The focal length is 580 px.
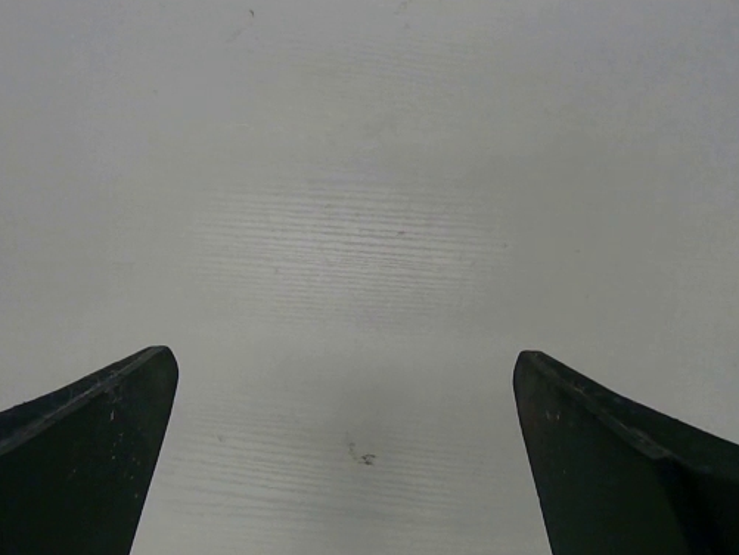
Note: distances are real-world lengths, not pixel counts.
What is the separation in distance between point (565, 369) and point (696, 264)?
0.254m

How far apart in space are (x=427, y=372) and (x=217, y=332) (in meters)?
0.122

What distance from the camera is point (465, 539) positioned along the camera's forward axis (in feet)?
1.050

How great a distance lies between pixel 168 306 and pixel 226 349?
0.042 metres

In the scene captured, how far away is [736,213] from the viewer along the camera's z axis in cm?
33.3

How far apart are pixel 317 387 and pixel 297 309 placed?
0.151 feet

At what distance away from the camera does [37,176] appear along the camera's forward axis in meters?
0.336

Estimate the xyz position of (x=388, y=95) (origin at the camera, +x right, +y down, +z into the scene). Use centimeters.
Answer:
(1.1, -10.6, 33.9)

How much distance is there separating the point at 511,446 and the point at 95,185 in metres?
0.283

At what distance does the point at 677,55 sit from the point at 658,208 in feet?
0.302

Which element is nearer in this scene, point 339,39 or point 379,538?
point 379,538

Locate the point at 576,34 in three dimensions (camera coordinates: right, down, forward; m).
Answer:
(0.121, -0.143, 0.341)

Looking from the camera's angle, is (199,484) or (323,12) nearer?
(199,484)

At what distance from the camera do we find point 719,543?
64 millimetres

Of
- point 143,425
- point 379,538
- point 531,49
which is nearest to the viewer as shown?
point 143,425

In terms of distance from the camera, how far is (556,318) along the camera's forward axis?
329mm

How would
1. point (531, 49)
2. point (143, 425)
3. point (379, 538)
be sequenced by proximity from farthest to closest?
point (531, 49) → point (379, 538) → point (143, 425)

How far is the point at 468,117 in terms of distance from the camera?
1.109ft

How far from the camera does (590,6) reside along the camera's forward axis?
343mm

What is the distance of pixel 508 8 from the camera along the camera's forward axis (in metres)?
0.343

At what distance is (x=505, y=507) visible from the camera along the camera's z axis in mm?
321

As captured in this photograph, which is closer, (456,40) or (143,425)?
(143,425)

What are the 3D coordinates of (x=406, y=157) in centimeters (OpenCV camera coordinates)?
(2.1, -6.9, 33.6)
